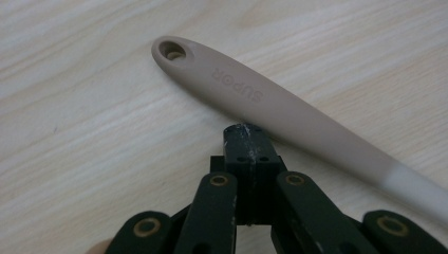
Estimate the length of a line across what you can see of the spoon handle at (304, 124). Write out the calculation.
Physical span ≈ 1.8 cm
Endpoints: (294, 144), (314, 107)
Span in pixels = √((314 − 294)² + (144 − 107)²) = 42 px
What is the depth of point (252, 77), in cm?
9.0
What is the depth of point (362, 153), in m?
0.092
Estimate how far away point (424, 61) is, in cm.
12.0
